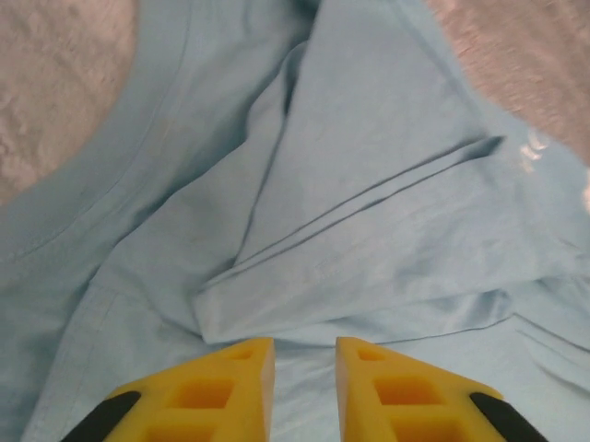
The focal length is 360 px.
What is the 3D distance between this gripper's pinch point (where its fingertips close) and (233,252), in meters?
0.079

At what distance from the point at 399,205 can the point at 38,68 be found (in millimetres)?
175

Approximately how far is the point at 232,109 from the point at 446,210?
0.133 metres

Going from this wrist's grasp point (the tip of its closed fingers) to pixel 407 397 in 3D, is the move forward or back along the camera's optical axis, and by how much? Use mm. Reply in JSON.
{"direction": "back", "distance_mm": 21}

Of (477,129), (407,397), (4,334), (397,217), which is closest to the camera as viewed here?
(407,397)

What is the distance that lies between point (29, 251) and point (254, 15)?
0.142 meters

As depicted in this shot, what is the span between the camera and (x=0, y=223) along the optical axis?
13.1 cm

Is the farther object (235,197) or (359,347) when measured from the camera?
(235,197)

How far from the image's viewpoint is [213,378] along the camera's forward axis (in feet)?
0.233

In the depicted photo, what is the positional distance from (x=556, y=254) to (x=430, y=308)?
99mm

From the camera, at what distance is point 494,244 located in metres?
0.218

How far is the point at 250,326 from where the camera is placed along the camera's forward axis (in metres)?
0.165

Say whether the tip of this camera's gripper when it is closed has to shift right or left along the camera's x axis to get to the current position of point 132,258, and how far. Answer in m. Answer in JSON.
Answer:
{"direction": "left", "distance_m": 0.070}

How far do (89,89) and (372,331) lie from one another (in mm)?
172

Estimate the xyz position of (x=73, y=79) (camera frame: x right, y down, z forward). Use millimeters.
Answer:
(-90, -57, 142)

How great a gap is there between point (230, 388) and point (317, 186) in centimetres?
12.4

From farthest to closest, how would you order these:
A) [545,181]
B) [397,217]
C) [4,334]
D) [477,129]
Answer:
[545,181]
[477,129]
[397,217]
[4,334]

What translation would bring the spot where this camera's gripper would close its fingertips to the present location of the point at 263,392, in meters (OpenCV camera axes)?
(-0.009, 0.001, -0.018)

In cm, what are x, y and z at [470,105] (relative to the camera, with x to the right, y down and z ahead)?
(10.1, -6.9, 21.3)

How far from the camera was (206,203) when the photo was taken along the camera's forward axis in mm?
159

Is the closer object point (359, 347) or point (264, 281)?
point (359, 347)

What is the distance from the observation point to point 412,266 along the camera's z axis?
0.662ft

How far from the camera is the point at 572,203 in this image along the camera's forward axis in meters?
0.251

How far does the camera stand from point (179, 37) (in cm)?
15.8

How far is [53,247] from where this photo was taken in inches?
5.40

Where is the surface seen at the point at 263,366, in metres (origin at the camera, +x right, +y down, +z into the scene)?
(-0.008, 0.030, 0.075)

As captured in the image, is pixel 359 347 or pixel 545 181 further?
pixel 545 181
